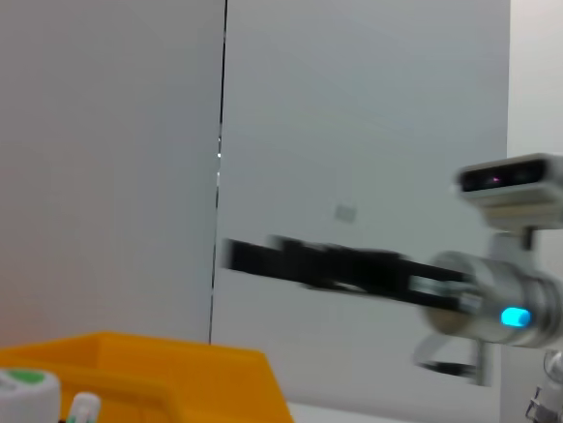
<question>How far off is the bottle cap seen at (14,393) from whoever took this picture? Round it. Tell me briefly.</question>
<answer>Approximately 0.15 meters.</answer>
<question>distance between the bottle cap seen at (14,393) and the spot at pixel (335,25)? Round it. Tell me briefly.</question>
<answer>Around 0.75 meters.</answer>
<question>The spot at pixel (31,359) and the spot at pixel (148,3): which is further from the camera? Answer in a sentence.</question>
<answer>The more distant is the spot at pixel (148,3).</answer>
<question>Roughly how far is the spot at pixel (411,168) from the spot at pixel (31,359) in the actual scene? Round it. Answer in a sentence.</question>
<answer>It's about 0.50 meters.</answer>
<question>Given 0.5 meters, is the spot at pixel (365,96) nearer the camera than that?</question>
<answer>no</answer>
